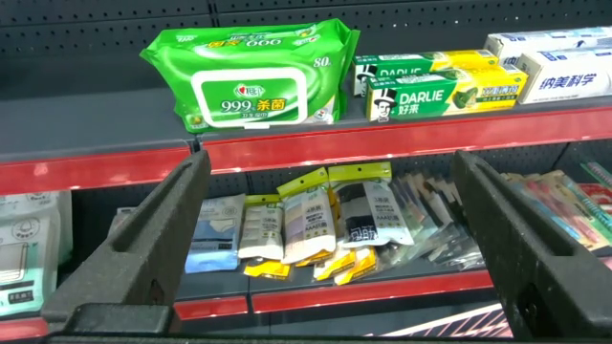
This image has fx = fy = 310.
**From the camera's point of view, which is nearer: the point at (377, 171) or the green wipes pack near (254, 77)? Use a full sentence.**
In the depth comparison of the point at (377, 171) and the green wipes pack near (254, 77), the closer one is the green wipes pack near (254, 77).

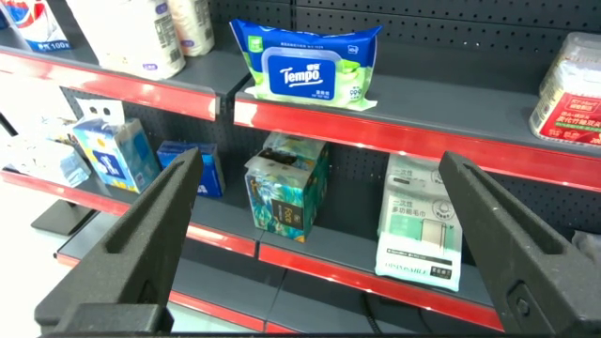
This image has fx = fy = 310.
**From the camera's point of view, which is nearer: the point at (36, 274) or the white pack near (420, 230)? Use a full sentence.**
In the depth comparison of the point at (36, 274) and the white pack near (420, 230), the closer one is the white pack near (420, 230).

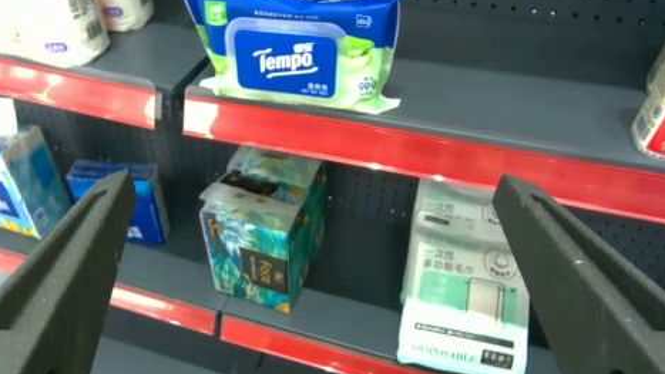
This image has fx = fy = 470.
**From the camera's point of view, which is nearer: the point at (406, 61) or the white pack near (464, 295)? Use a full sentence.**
In the depth comparison of the point at (406, 61) and the white pack near (464, 295), the closer one is the point at (406, 61).

